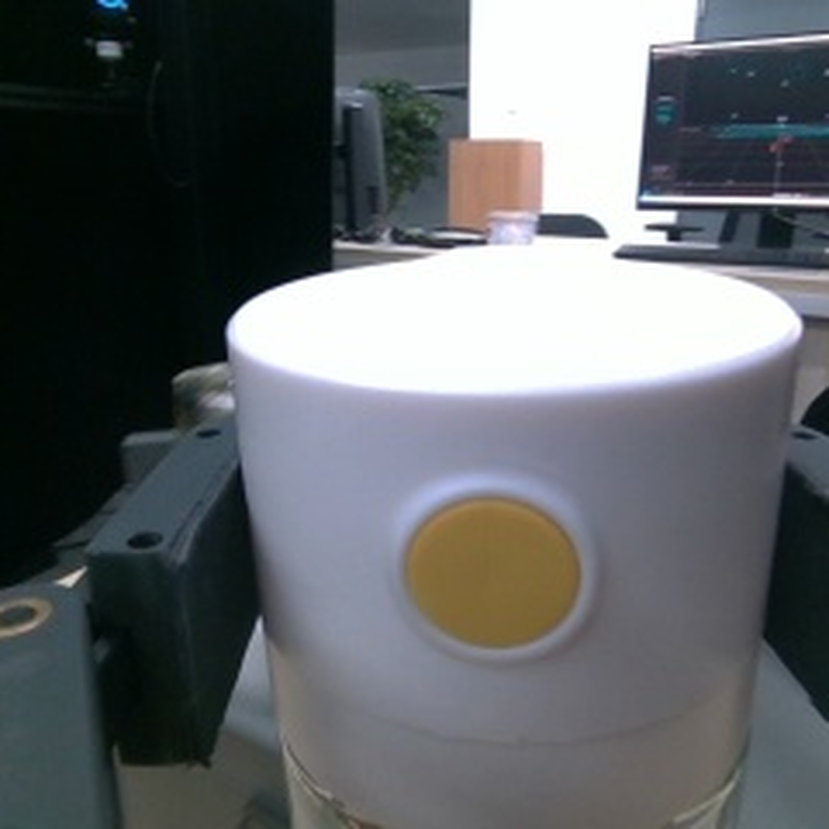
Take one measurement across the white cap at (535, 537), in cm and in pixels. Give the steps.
Actual span: about 5.2 cm
Opposite edges: (257, 537), (772, 537)
Span in the image = 772 - 257 = 515 px
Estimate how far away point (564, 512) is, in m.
0.06
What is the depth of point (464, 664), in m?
0.07
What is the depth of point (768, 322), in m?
0.07
